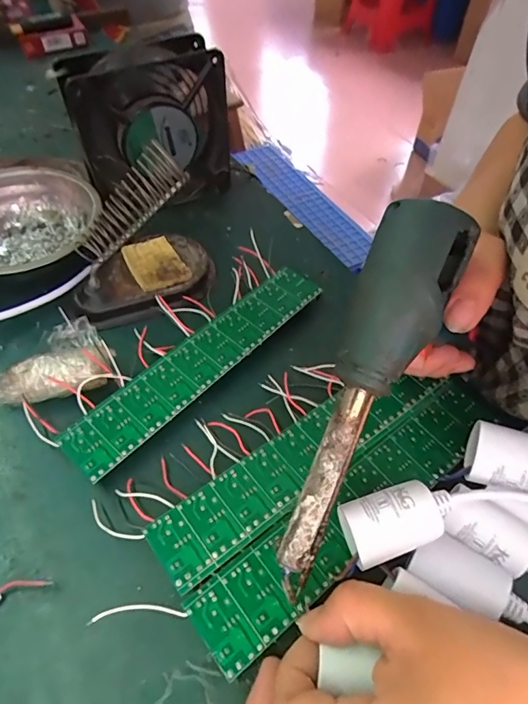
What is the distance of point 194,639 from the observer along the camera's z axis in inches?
8.42

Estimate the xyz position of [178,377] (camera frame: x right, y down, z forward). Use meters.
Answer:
(-0.054, 0.016, 0.289)

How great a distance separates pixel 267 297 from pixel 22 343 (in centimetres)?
17.7

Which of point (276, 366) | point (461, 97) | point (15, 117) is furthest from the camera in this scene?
point (461, 97)

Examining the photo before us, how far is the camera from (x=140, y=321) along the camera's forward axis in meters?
0.33

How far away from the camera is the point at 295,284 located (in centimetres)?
34.5

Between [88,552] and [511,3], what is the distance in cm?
158.0

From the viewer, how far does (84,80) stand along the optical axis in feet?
1.00

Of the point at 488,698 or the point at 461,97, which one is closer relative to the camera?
the point at 488,698

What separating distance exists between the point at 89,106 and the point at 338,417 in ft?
0.94

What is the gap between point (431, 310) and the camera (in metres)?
0.19

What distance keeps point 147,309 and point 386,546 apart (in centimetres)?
22.3

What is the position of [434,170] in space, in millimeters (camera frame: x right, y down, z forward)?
(655, -697, 1751)

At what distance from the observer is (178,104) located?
36.9 cm

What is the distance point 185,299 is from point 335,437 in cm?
18.5

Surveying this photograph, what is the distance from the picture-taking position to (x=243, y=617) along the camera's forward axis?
20.8 centimetres

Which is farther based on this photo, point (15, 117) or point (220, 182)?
point (15, 117)

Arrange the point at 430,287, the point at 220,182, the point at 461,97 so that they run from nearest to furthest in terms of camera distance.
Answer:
the point at 430,287 → the point at 220,182 → the point at 461,97

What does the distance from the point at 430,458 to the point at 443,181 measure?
1.70 metres

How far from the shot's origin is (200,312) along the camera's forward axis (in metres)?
0.33

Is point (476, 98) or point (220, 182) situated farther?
point (476, 98)

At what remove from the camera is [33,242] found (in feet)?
1.22

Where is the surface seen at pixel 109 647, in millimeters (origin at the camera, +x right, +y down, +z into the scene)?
(-71, 136, 210)
